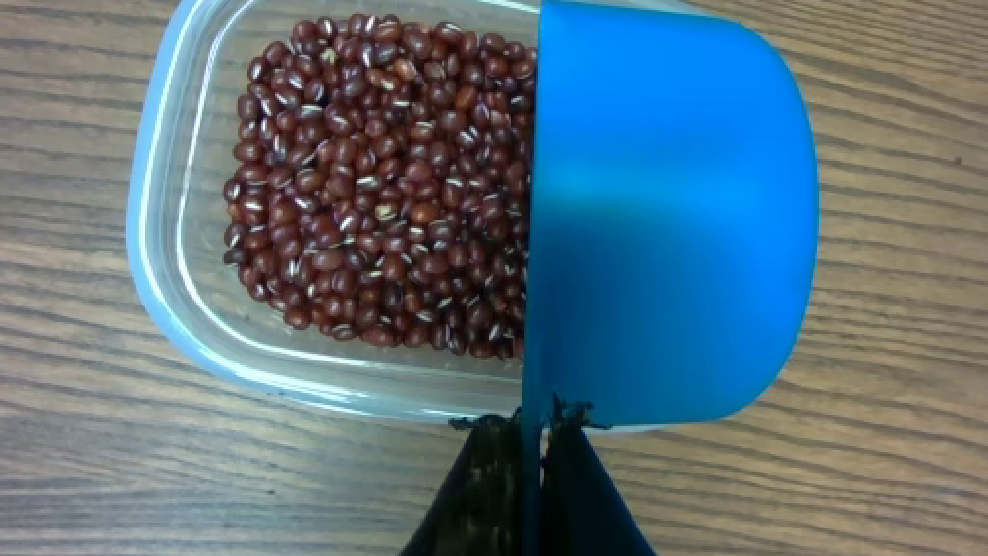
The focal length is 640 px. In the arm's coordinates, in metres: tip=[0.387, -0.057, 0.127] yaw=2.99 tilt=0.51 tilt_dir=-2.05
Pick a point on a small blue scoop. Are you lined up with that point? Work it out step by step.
Small blue scoop: at (674, 154)
Spot straight below the gripper: (490, 355)
Offset right in the image ≈ 0.020 m
Offset up in the image ≈ 0.044 m
Image right, in the arm's axes = (cos(yaw), sin(yaw)) = (cos(2.99), sin(2.99)) = (-0.989, 0.151)
Image up, in the arm's axes = (-sin(yaw), cos(yaw)) = (-0.151, -0.989)
Move = offset right · image right + offset up · image up = 0.020 · (-0.989, 0.151) + 0.044 · (-0.151, -0.989) = (-0.026, -0.040) m
New position = tip + move = (0.387, -0.057) + (-0.026, -0.040) = (0.361, -0.097) m
Length of the move = √((-0.026)² + (-0.040)²) = 0.048 m
Lined up (within 0.02 m)? 0.048 ≥ 0.02, so no
